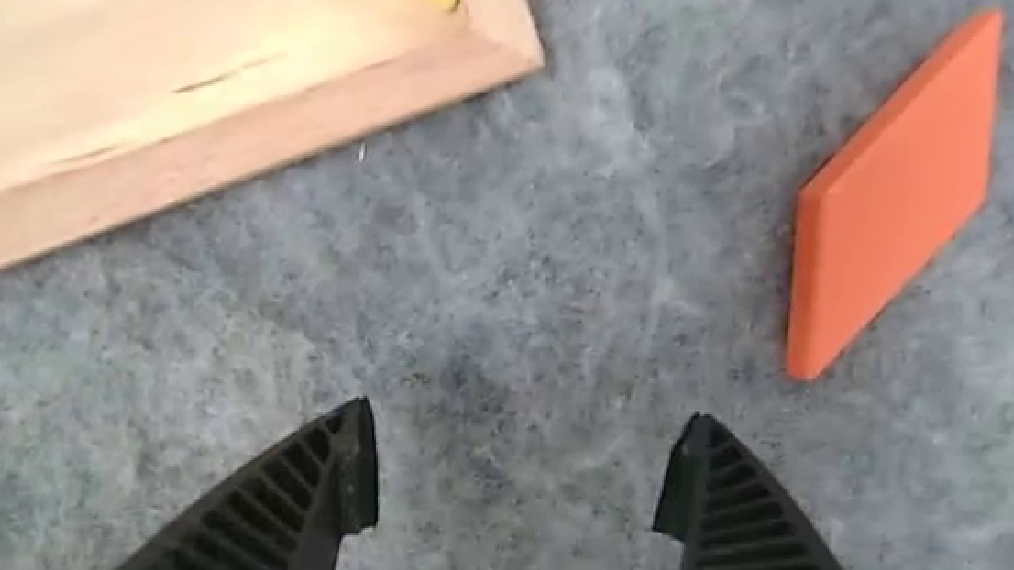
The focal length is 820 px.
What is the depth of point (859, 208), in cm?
15.2
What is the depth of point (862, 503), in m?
0.170
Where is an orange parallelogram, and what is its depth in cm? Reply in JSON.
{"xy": [897, 198], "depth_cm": 15.3}
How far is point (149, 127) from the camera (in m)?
0.135
